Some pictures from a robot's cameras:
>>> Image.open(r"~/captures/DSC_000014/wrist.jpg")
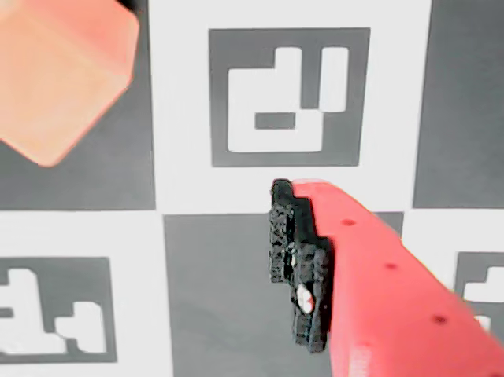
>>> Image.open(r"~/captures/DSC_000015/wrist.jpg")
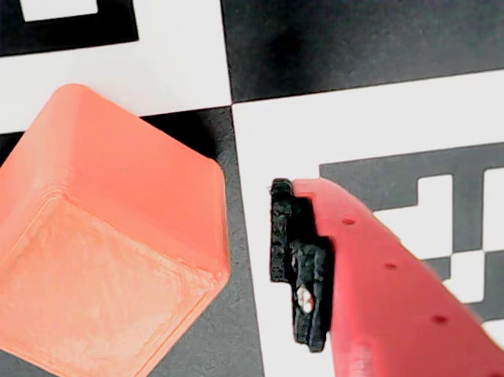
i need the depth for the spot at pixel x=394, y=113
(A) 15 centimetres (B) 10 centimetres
B

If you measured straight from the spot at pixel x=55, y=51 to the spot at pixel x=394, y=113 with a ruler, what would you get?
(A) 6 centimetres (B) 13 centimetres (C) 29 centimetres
A

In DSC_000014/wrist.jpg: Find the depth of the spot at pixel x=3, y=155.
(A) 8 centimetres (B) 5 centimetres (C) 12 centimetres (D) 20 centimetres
C

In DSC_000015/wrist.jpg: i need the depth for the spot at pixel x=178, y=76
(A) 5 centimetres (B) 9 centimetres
B

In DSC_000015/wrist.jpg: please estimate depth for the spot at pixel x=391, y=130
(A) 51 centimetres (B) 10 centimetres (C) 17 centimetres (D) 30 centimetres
B

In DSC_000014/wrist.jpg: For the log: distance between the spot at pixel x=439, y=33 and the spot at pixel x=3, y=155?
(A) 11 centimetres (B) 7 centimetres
A

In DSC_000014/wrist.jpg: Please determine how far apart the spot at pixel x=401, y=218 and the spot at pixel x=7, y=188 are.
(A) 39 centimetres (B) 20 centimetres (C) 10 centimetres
C

